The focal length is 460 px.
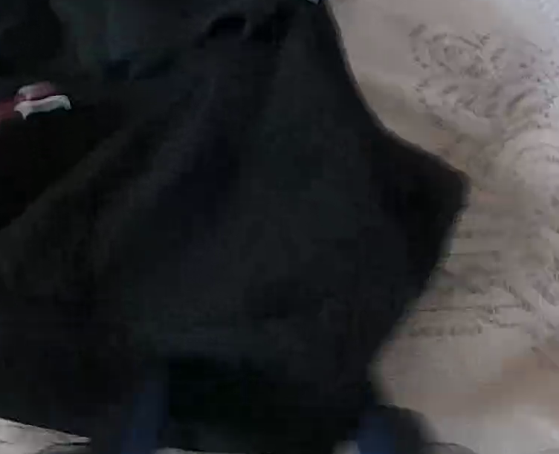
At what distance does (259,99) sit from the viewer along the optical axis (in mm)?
147

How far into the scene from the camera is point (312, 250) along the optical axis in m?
0.126

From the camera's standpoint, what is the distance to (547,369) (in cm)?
11.6

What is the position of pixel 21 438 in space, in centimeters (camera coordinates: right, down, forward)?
(-8.2, 6.7, 11.8)

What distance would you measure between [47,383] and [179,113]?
0.097 metres

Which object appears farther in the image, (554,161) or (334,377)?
(554,161)

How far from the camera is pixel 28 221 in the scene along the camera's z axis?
137mm

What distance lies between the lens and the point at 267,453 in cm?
11.4

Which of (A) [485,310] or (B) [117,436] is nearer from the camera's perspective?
(B) [117,436]

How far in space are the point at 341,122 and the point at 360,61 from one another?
0.036 meters

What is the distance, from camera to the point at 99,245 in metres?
0.133

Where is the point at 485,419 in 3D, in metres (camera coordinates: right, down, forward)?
(0.060, 0.054, 0.113)

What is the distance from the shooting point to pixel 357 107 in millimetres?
147

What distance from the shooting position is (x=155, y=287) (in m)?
0.127

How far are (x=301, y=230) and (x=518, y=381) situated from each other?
0.079 meters

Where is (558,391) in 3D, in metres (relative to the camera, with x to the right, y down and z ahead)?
(0.086, 0.048, 0.114)

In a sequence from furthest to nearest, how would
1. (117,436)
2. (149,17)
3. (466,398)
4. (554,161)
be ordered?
(149,17)
(554,161)
(466,398)
(117,436)

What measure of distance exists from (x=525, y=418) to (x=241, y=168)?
0.115m

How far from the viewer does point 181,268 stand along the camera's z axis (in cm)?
12.8

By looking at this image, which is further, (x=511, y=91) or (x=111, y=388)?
(x=511, y=91)

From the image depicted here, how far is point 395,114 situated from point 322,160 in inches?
1.45

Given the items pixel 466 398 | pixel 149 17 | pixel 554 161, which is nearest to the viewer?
pixel 466 398

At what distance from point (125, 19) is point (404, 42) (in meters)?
0.109
